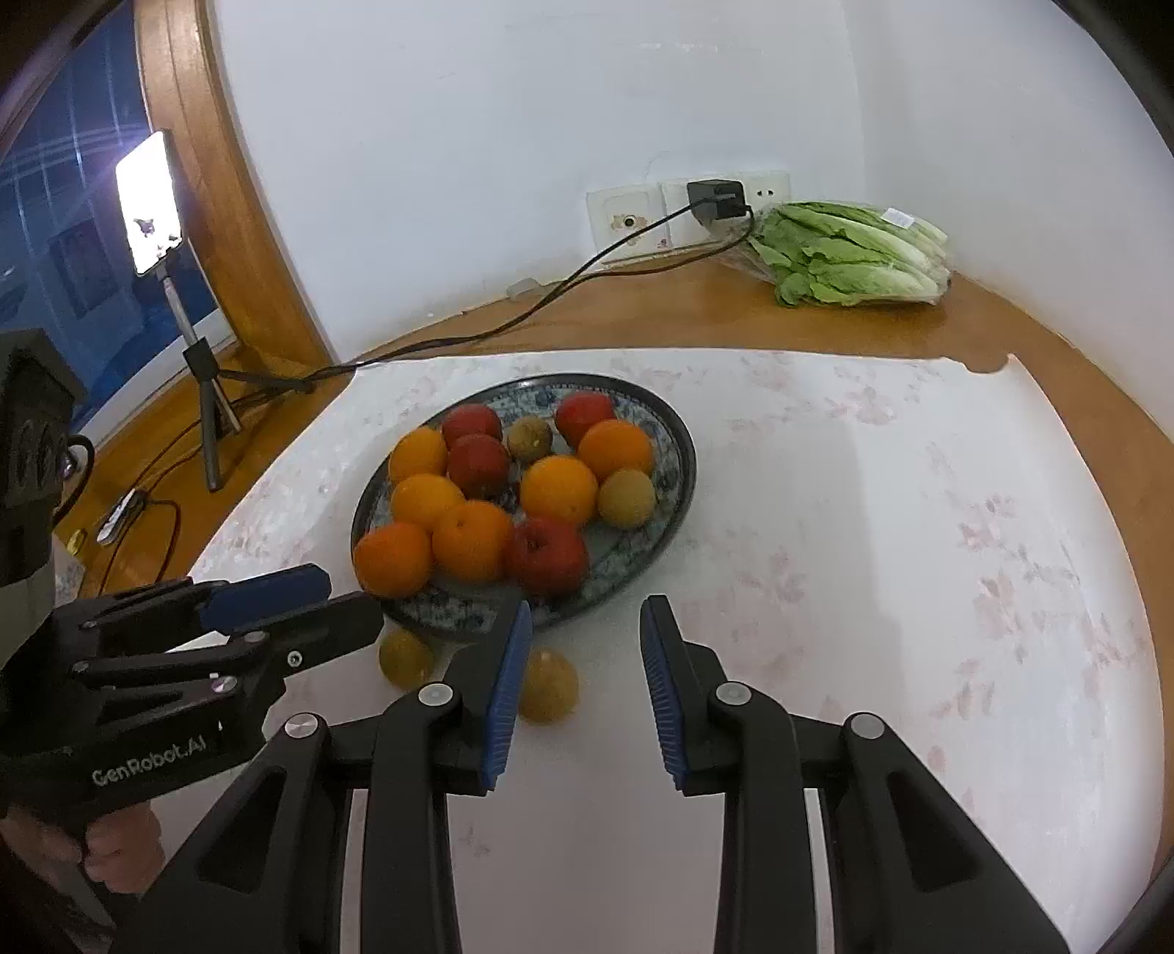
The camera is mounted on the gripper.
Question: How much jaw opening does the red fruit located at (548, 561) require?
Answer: ~0.031 m

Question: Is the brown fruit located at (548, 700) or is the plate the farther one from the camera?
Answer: the plate

